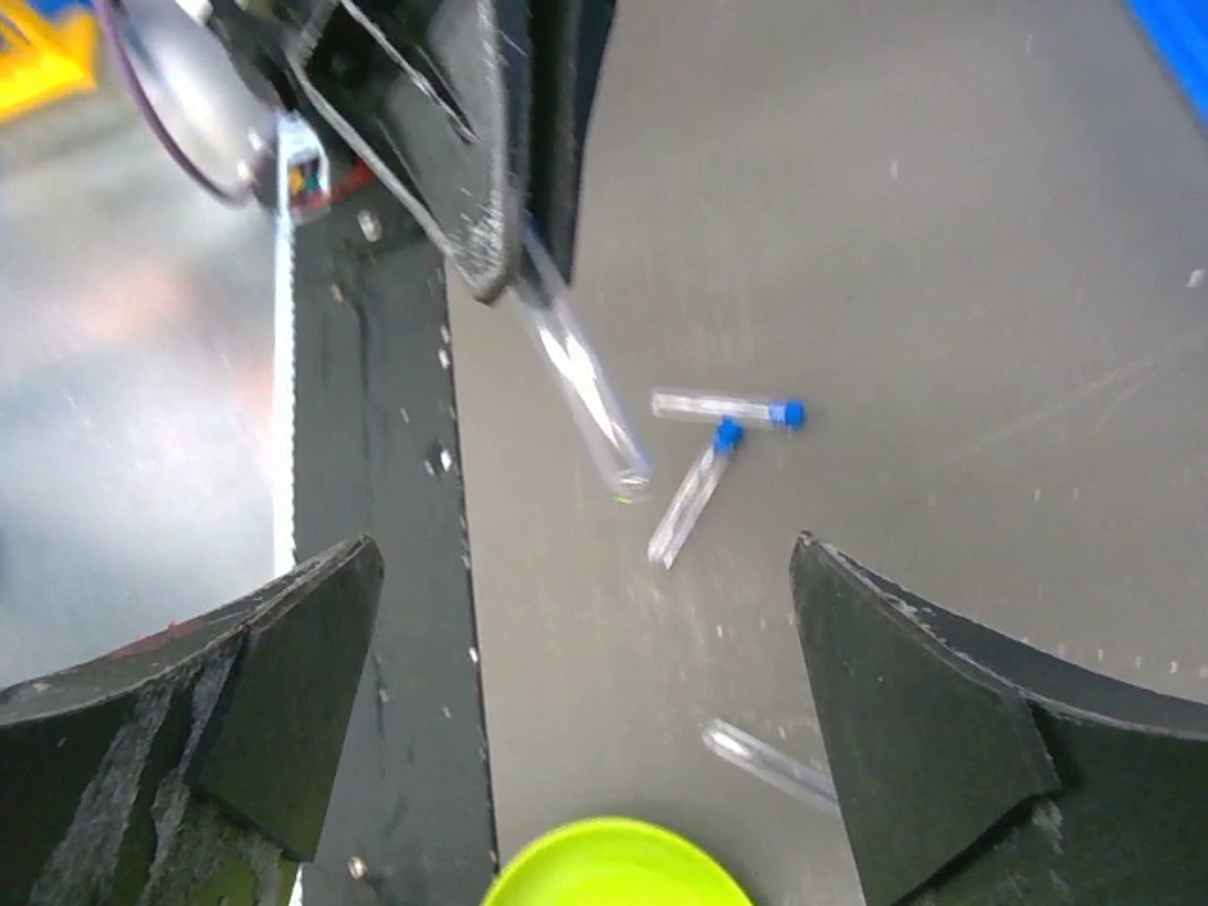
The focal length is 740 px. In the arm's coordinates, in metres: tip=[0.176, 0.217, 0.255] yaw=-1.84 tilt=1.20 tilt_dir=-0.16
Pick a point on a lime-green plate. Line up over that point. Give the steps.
Lime-green plate: pixel (597, 859)
Where the gripper would land: (713, 643)
Error right in the image ≈ -0.060 m
Error up in the image ≈ -0.103 m
Image right, in the arm's axes = (cos(yaw), sin(yaw)) = (cos(-1.84), sin(-1.84)) = (-0.266, -0.964)
Image up, in the arm's axes = (-sin(yaw), cos(yaw)) = (0.964, -0.266)
Move = error right × image right + error up × image up = -0.060 × (-0.266, -0.964) + (-0.103) × (0.964, -0.266) = (-0.083, 0.085) m
Target = tip + move = (0.176, 0.217) + (-0.083, 0.085) = (0.093, 0.302) m
Length of the move = √((-0.083)² + 0.085²) = 0.119 m
Lined up already (within 0.02 m)? 0.119 ≥ 0.02, so no
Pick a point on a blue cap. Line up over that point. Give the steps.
Blue cap: pixel (727, 438)
Where the gripper would land: (713, 643)
Error right in the image ≈ 0.013 m
Error up in the image ≈ 0.106 m
Image right, in the arm's axes = (cos(yaw), sin(yaw)) = (cos(-1.84), sin(-1.84)) = (-0.266, -0.964)
Image up, in the arm's axes = (-sin(yaw), cos(yaw)) = (0.964, -0.266)
Move = error right × image right + error up × image up = 0.013 × (-0.266, -0.964) + 0.106 × (0.964, -0.266) = (0.099, -0.041) m
Target = tip + move = (0.176, 0.217) + (0.099, -0.041) = (0.275, 0.176) m
Length of the move = √(0.099² + (-0.041)²) = 0.107 m
Lined up already (within 0.02 m)? 0.107 ≥ 0.02, so no
